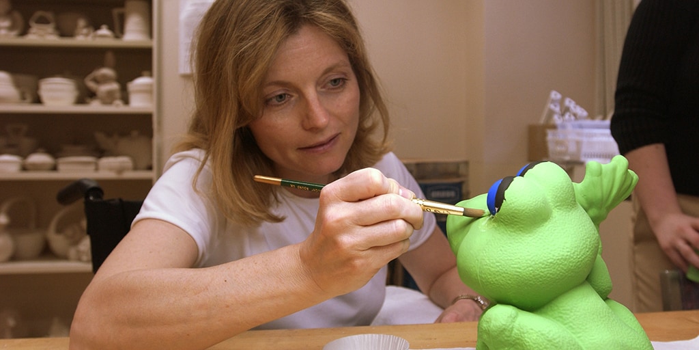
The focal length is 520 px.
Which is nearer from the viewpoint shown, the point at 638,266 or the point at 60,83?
the point at 638,266

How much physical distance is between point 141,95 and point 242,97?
1598mm

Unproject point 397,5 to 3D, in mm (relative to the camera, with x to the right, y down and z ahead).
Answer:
(133, -469, 1433)

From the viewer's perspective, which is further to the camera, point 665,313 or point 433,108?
point 433,108

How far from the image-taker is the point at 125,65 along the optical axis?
249cm

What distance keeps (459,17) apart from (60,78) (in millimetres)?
1746

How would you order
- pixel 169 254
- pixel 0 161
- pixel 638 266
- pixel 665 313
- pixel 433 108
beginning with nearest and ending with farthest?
1. pixel 169 254
2. pixel 665 313
3. pixel 638 266
4. pixel 433 108
5. pixel 0 161

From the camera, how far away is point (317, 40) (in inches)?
35.3

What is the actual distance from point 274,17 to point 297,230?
425 millimetres

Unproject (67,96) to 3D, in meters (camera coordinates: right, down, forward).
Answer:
(-1.25, -0.35, 2.29)

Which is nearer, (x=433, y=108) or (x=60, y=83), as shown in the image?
(x=433, y=108)

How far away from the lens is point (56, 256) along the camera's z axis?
7.79 ft

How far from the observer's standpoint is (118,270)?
0.75 m

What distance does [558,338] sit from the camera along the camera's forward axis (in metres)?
0.53

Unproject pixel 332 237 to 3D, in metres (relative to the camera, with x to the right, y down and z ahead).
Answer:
(-0.02, 0.07, 0.60)

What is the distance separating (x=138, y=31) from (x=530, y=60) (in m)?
1.68

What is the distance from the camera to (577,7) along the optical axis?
5.26 ft

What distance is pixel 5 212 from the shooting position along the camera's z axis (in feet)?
7.62

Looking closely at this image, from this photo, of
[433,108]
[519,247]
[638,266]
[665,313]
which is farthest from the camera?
[433,108]

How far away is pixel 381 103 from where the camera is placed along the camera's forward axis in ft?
3.80

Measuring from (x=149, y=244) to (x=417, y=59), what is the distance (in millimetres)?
950

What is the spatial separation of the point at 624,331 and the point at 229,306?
466 millimetres

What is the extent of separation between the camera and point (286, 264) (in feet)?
2.17
